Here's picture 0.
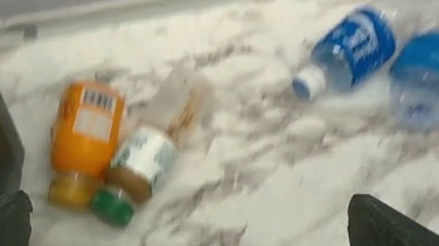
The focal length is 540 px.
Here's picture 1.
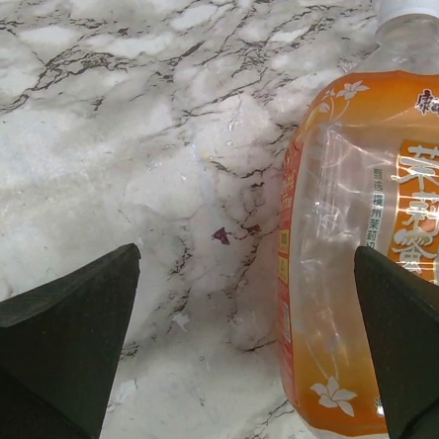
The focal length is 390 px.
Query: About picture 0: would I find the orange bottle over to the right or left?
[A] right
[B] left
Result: B
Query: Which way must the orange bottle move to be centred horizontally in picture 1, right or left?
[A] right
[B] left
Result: B
